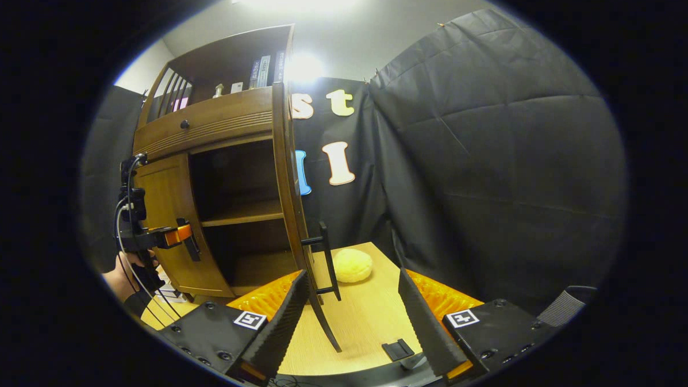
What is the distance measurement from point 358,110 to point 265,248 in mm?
1201

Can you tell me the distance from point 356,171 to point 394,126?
0.40 meters

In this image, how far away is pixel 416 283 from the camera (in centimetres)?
10.9

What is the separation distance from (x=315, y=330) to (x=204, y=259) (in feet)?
1.33

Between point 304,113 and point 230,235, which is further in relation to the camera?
point 304,113

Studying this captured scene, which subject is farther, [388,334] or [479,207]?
[479,207]

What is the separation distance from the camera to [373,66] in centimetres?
128.3

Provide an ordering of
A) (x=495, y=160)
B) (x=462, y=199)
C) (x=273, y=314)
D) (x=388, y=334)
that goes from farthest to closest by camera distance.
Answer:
(x=462, y=199) → (x=495, y=160) → (x=388, y=334) → (x=273, y=314)

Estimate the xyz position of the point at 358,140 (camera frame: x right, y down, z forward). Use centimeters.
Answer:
(9.4, -40.4, 119.5)

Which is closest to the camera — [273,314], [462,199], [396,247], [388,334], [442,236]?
[273,314]

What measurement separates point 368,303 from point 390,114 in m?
1.12

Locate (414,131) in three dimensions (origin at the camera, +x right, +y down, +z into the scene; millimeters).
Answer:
(362, -366, 865)

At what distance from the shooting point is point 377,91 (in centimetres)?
115.6

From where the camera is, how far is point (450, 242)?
764 millimetres

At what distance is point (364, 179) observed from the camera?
1.18 metres

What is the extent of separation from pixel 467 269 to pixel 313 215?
0.91 m

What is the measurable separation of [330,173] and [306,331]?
0.94 meters

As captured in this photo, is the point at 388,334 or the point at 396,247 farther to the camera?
the point at 396,247

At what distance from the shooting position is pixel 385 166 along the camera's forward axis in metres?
1.07

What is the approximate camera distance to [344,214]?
1133mm

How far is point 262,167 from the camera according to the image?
728mm

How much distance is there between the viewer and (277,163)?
15.8 centimetres

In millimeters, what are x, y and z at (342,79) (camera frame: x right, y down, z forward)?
(-28, -1073, 1258)
